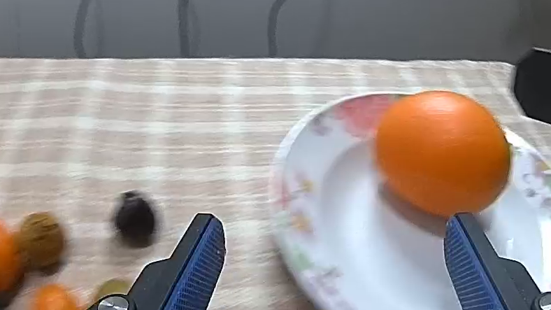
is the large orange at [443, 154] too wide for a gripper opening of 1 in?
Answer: yes
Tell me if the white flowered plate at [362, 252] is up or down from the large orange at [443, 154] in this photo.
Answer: down
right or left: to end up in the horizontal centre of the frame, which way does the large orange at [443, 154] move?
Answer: left
